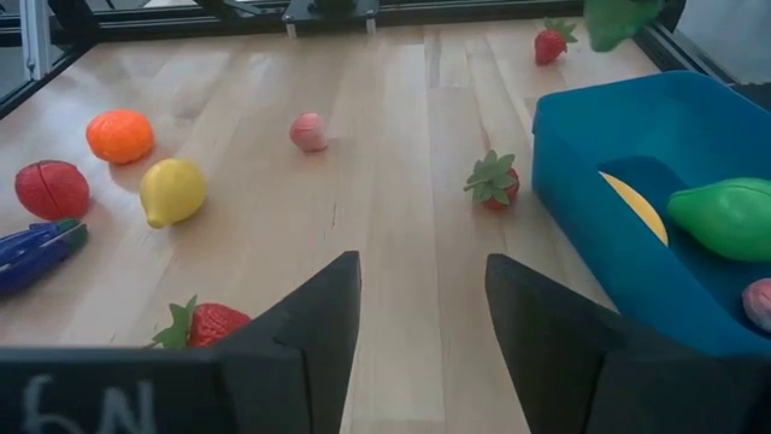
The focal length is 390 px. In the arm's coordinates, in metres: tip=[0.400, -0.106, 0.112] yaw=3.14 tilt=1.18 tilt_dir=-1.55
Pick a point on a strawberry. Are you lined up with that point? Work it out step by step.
Strawberry: at (555, 36)
Spot straight below the gripper: below the image
Offset right in the image ≈ 0.167 m
Offset up in the image ≈ 0.362 m
Image right, in the arm's axes = (cos(yaw), sin(yaw)) = (cos(3.14), sin(3.14)) = (-1.000, 0.002)
Image up, in the arm's axes = (-sin(yaw), cos(yaw)) = (-0.002, -1.000)
Move = offset right × image right + offset up × image up = 0.167 × (-1.000, 0.002) + 0.362 × (-0.002, -1.000) = (-0.168, -0.362) m
New position = tip + move = (0.400, -0.106) + (-0.168, -0.362) = (0.232, -0.468) m
Length of the move = √((-0.168)² + (-0.362)²) = 0.399 m
Lined up (within 0.02 m)? 0.399 ≥ 0.02, so no
